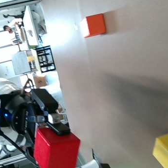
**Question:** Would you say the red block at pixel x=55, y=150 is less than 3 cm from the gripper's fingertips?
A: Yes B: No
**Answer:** B: No

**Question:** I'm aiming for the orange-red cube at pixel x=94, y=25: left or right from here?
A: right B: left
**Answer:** A: right

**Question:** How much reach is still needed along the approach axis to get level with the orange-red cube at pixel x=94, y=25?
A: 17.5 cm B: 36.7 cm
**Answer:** B: 36.7 cm

